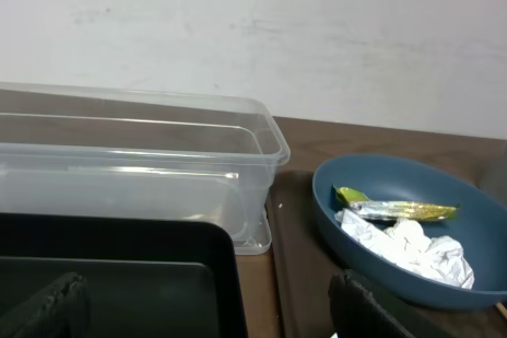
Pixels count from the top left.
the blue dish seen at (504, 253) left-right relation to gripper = Right.
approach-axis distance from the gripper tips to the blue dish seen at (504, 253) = 182 mm.
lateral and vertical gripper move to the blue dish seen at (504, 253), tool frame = Right 272 mm; down 141 mm.
